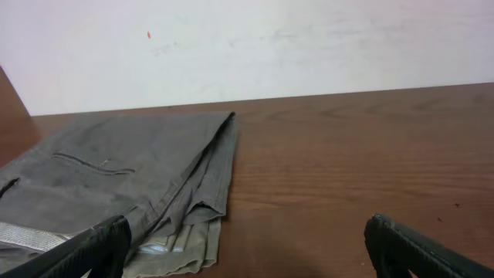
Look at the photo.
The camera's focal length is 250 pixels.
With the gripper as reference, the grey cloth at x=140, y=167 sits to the left.
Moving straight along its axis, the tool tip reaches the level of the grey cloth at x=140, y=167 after 194 mm.
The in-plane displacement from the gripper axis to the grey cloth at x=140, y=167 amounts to 136 mm left and 97 mm down.
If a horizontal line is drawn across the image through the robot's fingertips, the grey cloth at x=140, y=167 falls above it.
